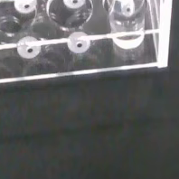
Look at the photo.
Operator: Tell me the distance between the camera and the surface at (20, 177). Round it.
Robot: Approximately 25 cm
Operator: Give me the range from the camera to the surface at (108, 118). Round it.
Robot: Approximately 26 cm
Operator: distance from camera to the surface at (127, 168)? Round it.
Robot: Approximately 25 cm
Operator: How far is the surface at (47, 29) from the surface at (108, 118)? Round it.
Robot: Approximately 5 cm
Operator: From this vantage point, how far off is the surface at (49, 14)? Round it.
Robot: Approximately 25 cm
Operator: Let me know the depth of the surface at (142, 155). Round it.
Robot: Approximately 25 cm
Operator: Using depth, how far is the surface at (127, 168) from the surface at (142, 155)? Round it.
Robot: Approximately 1 cm
